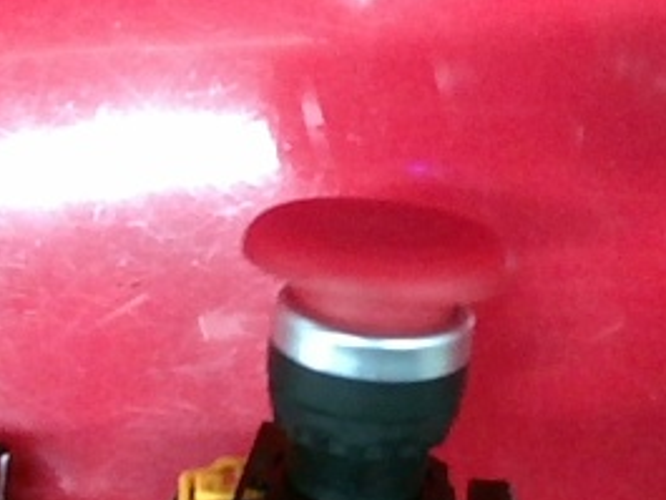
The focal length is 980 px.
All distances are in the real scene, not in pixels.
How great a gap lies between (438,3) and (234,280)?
6.4 centimetres

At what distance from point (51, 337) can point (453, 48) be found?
0.094 meters

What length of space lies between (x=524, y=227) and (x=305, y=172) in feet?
0.137

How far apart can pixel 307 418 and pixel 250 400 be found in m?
0.054

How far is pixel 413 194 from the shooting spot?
0.180m

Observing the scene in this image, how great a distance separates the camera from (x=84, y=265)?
189mm

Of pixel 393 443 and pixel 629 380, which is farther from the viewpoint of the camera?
pixel 629 380

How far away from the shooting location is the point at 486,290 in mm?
141

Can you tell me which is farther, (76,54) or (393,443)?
(76,54)

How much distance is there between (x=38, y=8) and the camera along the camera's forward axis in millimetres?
185

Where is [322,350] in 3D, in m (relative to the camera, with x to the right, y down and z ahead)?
(-0.001, 0.013, 0.132)

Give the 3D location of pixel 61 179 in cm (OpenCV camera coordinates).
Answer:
(-5.1, -1.3, 18.8)

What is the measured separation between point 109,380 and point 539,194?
0.292ft

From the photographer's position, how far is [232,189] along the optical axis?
18.4 cm

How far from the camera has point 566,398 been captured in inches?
7.11

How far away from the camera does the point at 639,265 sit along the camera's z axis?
176 millimetres

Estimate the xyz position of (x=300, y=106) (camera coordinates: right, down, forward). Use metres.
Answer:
(-0.006, -0.027, 0.181)

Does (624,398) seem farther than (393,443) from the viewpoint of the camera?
Yes

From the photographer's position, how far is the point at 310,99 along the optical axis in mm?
180

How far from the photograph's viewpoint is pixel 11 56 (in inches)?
7.34

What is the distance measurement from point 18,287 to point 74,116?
35mm
